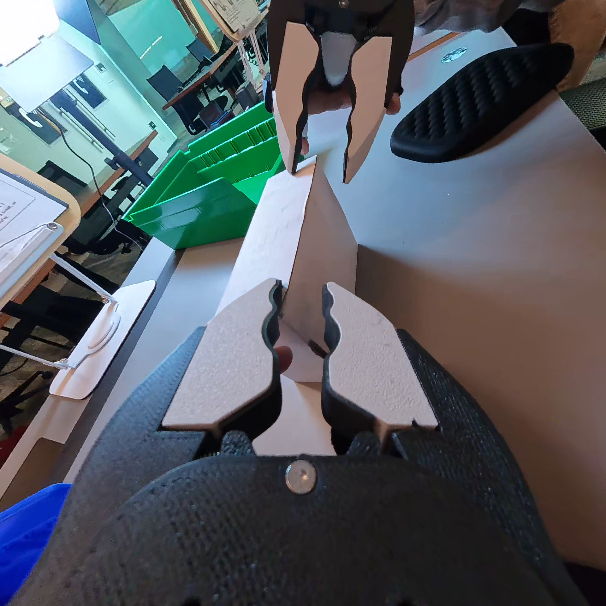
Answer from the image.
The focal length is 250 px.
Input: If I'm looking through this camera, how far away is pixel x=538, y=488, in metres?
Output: 0.129 m
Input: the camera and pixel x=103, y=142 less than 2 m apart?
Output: Yes
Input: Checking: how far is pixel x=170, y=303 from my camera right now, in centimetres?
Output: 42.0 cm
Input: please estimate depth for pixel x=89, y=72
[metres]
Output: 4.244 m
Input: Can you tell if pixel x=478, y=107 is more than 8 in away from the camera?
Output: Yes
